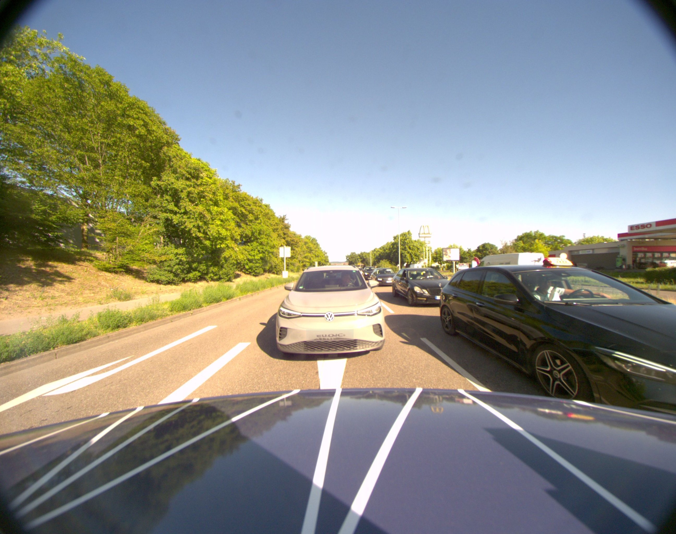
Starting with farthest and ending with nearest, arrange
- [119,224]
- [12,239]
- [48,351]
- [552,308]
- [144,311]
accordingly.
[119,224]
[12,239]
[144,311]
[48,351]
[552,308]

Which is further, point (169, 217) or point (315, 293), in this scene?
point (169, 217)

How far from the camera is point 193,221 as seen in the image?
16.3 metres

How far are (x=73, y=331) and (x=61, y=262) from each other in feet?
33.2

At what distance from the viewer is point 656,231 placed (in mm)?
28248

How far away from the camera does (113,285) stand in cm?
1210

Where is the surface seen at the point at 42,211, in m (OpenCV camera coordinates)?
(-13.22, -2.60, 10.57)

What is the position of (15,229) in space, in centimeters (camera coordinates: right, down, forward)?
(-1359, -169, 996)

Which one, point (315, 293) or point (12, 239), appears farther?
point (12, 239)

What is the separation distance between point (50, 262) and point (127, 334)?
33.4 feet

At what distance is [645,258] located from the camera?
116 ft

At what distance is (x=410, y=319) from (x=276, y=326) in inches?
188

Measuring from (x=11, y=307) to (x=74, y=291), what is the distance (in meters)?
2.59

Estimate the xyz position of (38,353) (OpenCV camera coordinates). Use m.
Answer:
(-5.49, 1.52, 4.33)

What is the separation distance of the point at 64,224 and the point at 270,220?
2400cm

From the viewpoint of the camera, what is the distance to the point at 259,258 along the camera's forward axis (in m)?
28.5

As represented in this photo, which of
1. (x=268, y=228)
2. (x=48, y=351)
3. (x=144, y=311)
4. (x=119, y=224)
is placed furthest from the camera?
(x=268, y=228)

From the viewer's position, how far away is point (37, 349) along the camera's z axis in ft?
14.2

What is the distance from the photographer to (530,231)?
6355cm

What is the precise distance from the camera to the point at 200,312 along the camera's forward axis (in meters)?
9.20

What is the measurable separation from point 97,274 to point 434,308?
16.7 meters

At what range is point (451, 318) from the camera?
512 cm

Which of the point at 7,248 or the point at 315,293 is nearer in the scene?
the point at 315,293
